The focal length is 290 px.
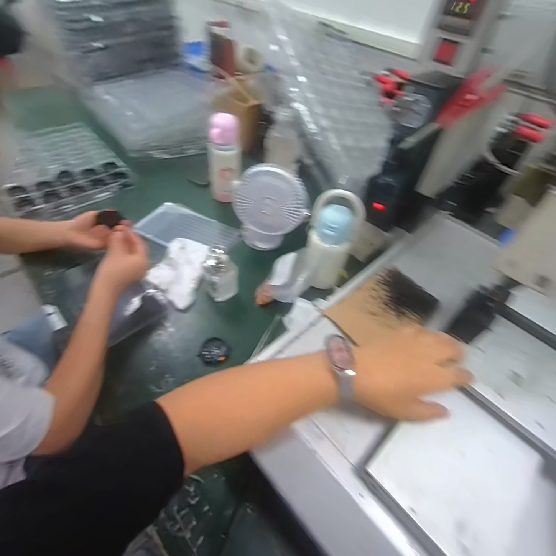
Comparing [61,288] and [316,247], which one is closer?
[316,247]

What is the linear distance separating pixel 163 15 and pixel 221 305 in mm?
1283

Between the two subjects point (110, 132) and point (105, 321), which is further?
point (110, 132)

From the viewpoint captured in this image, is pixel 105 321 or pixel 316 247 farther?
pixel 316 247

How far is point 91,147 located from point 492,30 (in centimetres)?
109.2

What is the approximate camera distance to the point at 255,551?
351 millimetres

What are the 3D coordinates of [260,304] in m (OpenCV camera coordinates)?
(-0.036, 0.054, 0.598)

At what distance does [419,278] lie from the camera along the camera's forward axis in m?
0.492

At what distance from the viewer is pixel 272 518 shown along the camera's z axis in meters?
0.364

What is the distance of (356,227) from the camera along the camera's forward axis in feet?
1.747

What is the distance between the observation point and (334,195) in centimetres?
52.1

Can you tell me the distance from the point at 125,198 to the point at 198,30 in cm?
99.4

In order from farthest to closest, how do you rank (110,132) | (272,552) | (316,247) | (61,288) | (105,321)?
(110,132) > (61,288) > (316,247) > (105,321) > (272,552)

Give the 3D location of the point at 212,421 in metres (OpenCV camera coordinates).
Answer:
(-0.063, 0.137, 0.280)

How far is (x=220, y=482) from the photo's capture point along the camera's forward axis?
403 mm

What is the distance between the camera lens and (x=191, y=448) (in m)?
0.275

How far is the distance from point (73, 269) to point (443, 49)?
29.37 inches

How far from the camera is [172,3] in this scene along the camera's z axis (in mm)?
1150

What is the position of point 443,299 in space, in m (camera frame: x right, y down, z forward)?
(0.249, 0.033, 0.441)

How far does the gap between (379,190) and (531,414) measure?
394 millimetres

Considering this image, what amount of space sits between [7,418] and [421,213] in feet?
2.223

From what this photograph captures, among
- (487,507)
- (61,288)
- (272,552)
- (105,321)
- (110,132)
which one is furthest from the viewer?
(110,132)

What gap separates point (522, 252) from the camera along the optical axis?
11.39 inches
